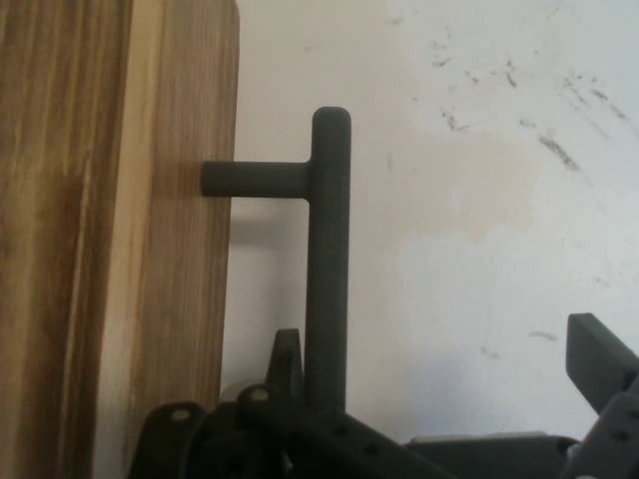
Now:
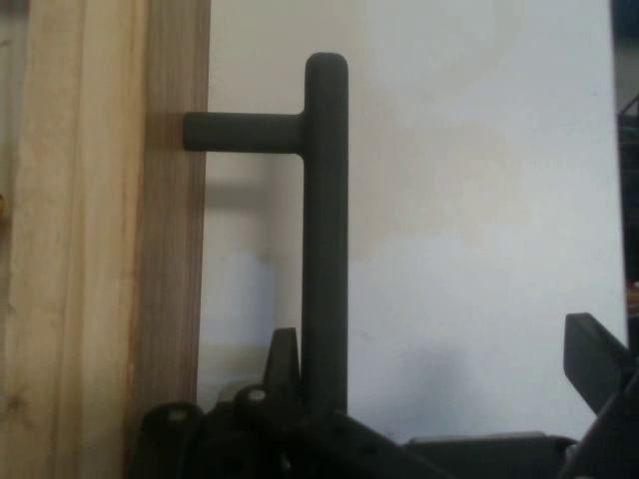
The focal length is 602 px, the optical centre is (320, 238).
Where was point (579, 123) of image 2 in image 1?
out of view
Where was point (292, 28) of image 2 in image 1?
out of view
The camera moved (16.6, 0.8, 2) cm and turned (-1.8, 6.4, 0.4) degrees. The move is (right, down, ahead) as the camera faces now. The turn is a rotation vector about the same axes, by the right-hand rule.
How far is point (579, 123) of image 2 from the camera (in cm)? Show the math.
Same point in image 1: out of view, so can't triangulate
Depth by eye ≈ 28.1 cm
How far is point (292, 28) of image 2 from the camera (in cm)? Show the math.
Same point in image 1: out of view, so can't triangulate
Depth by eye ≈ 27.9 cm
